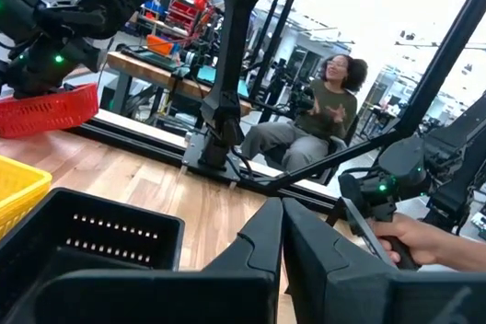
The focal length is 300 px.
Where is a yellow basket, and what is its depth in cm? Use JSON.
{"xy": [5, 186], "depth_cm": 25.0}
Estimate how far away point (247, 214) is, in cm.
55.4
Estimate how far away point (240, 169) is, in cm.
66.5
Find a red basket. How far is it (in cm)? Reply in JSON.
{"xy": [24, 117], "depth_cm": 45.8}
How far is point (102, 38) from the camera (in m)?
0.42
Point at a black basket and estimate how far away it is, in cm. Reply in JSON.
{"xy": [82, 231], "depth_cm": 28.6}
